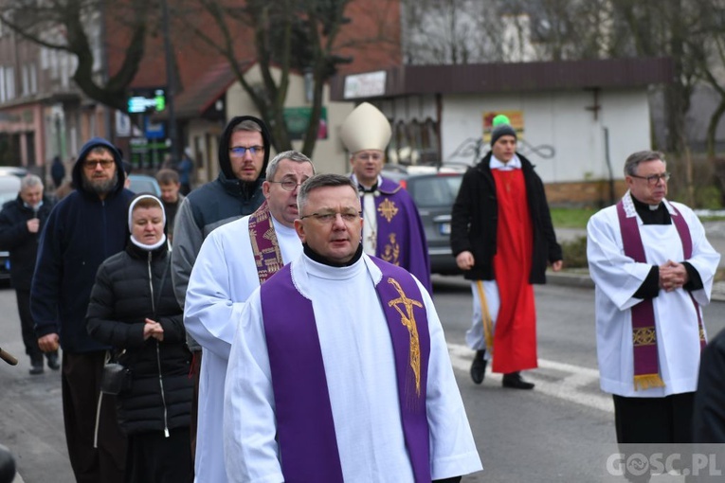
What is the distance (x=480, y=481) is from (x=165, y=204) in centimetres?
552

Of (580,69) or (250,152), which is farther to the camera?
(580,69)

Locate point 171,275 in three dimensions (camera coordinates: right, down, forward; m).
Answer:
(-0.93, 0.16, 6.40)

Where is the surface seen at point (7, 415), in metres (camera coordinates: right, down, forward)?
(-2.73, 1.34, 10.07)

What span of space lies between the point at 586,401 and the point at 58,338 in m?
3.97

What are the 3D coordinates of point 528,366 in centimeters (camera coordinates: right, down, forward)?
(129, 97, 1016)

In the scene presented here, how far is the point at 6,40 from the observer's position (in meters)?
78.6

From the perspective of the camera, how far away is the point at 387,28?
47.7 metres

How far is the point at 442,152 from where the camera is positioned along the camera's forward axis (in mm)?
32312

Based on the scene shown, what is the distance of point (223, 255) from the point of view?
5145mm

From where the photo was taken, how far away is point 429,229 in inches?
698

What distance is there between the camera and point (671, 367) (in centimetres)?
677

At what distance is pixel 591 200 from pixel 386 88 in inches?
233

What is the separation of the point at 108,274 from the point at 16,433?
11.1 feet

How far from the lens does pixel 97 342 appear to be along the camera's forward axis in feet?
23.4

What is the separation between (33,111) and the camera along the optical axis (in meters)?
72.6

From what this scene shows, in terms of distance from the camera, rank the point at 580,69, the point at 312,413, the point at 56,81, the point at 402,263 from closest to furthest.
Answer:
the point at 312,413 < the point at 402,263 < the point at 580,69 < the point at 56,81

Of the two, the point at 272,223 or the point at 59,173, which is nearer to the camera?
the point at 272,223

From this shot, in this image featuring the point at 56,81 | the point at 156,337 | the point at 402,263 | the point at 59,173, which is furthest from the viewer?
the point at 56,81

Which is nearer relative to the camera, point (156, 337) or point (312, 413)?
point (312, 413)

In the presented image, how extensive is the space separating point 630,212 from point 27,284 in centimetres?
720

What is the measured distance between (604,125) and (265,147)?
2763cm

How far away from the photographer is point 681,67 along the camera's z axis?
39062mm
